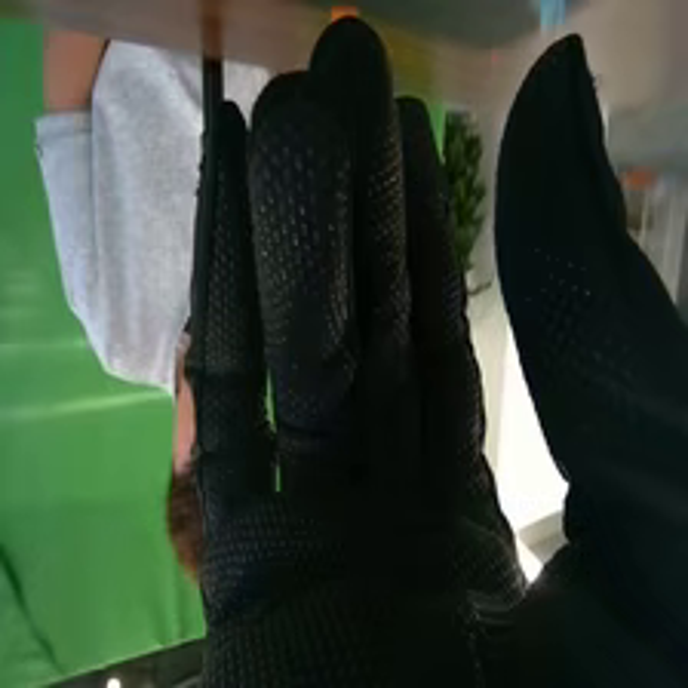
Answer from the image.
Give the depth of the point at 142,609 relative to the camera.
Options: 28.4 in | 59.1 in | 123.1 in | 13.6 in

59.1 in

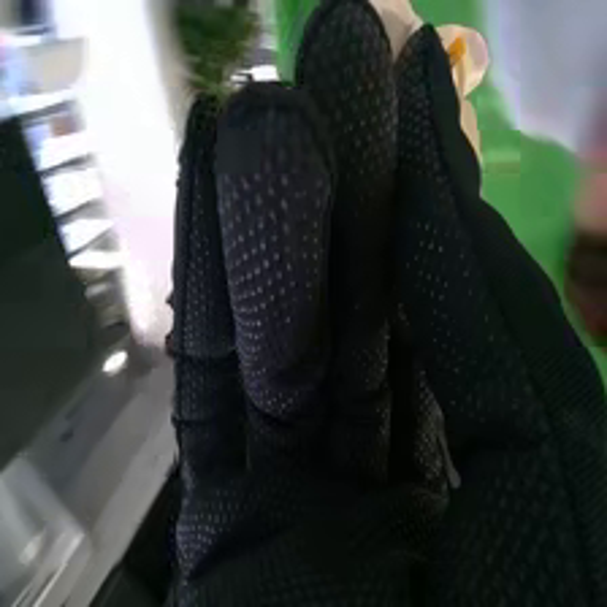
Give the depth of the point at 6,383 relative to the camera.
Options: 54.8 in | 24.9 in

24.9 in

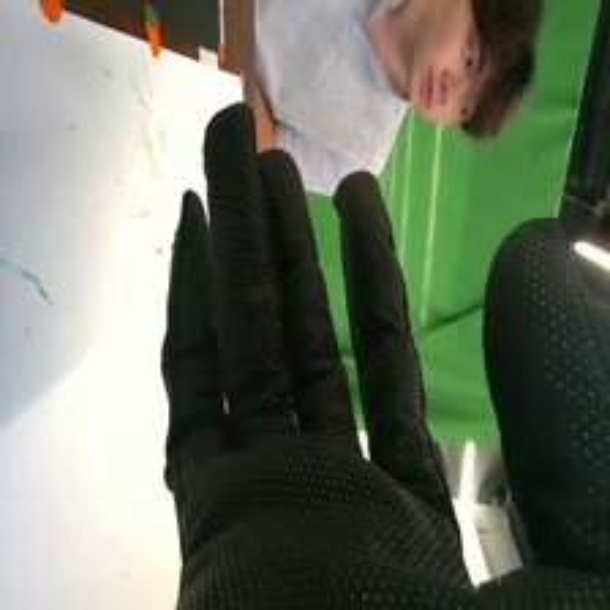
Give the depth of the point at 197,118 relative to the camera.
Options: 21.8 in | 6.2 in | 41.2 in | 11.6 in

11.6 in

